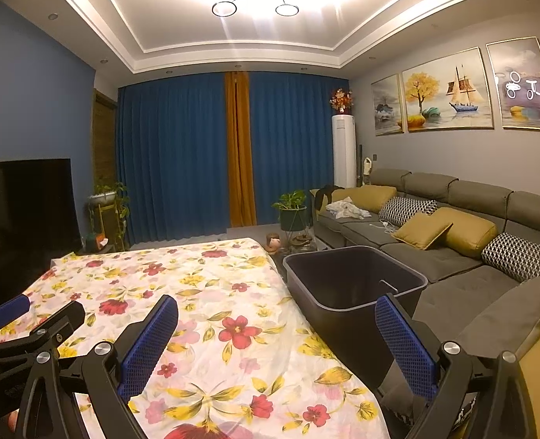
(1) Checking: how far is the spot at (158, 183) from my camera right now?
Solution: roughly 3.17m
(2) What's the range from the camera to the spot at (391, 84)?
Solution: roughly 2.48m
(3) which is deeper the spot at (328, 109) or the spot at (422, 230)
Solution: the spot at (328, 109)
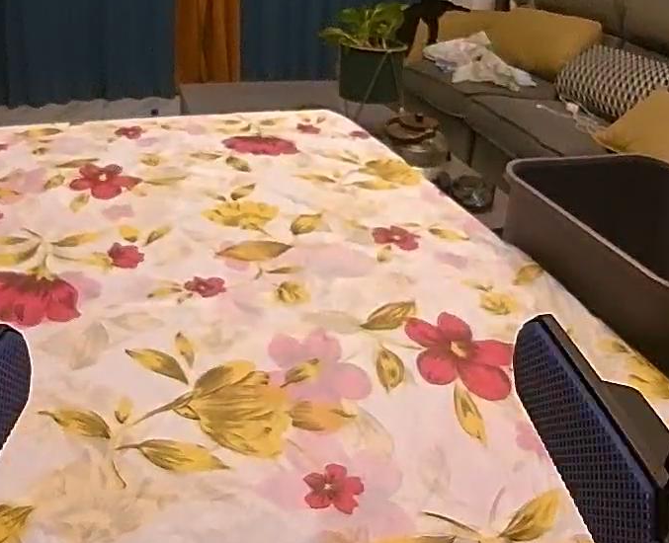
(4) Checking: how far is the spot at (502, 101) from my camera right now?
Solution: roughly 2.24m
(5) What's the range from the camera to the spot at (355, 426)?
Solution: roughly 0.31m
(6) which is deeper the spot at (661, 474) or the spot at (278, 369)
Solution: the spot at (278, 369)
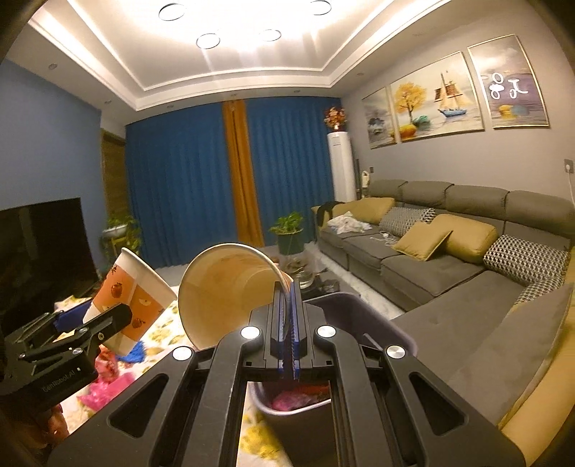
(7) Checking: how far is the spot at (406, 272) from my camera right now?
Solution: roughly 1.32m
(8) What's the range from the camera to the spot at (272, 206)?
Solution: roughly 3.38m
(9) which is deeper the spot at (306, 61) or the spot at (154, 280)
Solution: the spot at (306, 61)
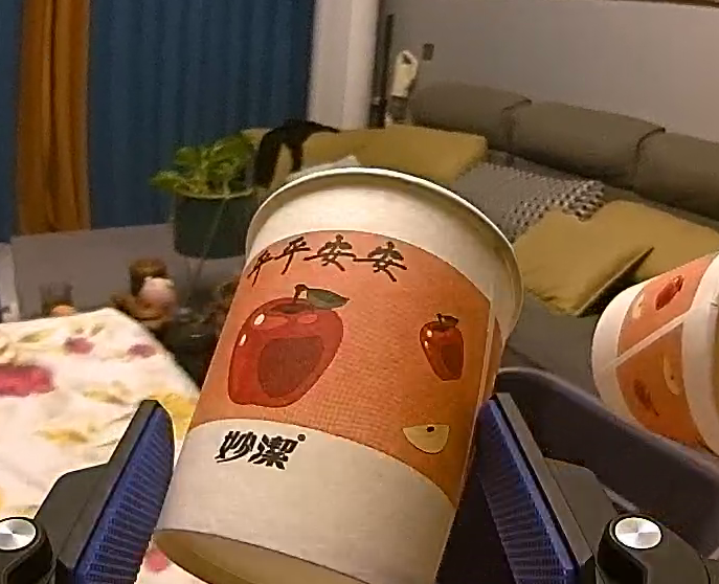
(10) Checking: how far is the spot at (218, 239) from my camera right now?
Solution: roughly 1.41m
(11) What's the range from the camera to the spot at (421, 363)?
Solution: roughly 0.11m
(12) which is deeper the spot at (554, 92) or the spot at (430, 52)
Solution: the spot at (430, 52)
